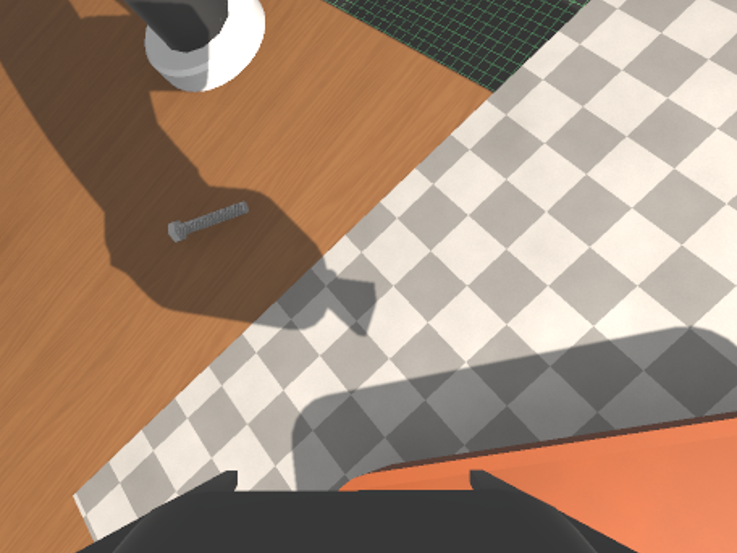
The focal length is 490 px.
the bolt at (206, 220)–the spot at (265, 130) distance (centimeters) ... 7
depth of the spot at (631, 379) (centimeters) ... 23
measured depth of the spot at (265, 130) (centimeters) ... 33
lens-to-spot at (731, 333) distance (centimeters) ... 22
